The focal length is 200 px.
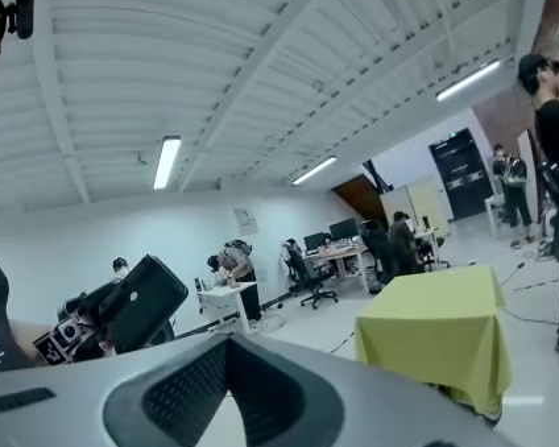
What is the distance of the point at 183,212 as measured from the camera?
3527 mm

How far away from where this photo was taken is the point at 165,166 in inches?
86.54

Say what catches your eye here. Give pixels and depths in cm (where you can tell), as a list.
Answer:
- calculator (140, 299): 19.7 cm
- table (435, 331)

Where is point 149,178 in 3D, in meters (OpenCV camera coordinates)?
(-2.250, -0.856, 3.029)

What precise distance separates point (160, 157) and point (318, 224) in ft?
15.38

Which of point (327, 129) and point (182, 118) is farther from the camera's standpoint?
point (327, 129)

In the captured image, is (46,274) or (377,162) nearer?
(46,274)

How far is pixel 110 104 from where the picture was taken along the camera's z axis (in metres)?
1.39

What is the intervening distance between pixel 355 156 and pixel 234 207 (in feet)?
10.40

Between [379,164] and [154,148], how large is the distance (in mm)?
7927

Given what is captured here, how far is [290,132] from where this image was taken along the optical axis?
11.138ft

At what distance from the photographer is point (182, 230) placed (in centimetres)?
341.7

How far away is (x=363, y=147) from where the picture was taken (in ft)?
15.31

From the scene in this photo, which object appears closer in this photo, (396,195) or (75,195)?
(75,195)

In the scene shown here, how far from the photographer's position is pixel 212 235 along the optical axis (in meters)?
3.77

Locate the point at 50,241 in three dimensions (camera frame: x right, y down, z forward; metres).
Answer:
(-3.571, 0.213, 1.860)

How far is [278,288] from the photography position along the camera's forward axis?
4.38 metres

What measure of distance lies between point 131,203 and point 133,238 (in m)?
0.66
